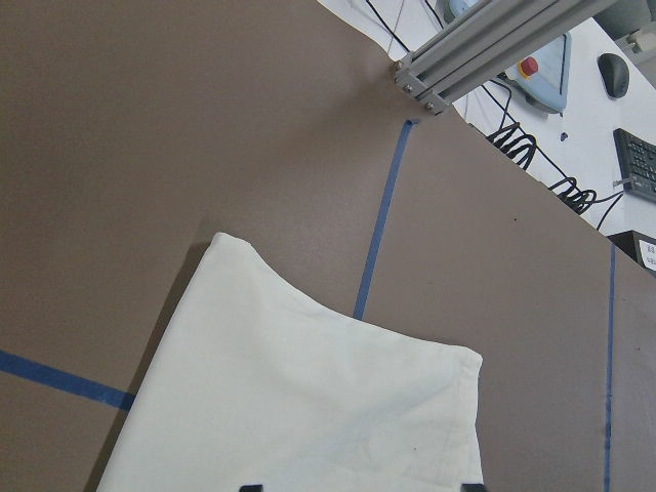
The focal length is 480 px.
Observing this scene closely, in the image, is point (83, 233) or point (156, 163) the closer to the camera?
point (83, 233)

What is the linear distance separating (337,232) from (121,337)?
19.6cm

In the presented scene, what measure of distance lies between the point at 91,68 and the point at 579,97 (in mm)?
963

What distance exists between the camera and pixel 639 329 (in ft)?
2.254

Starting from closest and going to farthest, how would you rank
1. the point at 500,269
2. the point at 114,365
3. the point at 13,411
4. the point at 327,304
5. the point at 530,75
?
the point at 13,411 < the point at 114,365 < the point at 327,304 < the point at 500,269 < the point at 530,75

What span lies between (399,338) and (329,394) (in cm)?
9.0

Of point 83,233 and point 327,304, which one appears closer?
point 83,233

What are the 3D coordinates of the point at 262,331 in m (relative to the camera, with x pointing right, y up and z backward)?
(-0.049, -0.062, -0.359)

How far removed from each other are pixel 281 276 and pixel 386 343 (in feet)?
0.381

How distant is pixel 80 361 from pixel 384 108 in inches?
14.18

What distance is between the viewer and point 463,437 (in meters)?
0.441

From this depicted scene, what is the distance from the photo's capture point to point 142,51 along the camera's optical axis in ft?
1.179

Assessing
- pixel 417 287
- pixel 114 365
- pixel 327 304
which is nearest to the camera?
pixel 114 365

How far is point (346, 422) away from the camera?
37.9 centimetres

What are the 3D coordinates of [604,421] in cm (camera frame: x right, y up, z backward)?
(33.9, -21.3, -58.4)

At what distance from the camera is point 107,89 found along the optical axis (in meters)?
0.338

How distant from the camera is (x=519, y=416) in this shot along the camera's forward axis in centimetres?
50.0

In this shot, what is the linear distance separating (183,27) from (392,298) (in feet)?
0.952

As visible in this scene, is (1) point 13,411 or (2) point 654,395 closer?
(1) point 13,411

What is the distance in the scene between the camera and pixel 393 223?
46.1 centimetres

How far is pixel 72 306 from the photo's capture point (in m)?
0.294

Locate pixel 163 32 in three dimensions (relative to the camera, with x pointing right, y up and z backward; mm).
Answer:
(-129, 169, -372)

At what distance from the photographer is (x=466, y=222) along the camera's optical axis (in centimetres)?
52.4
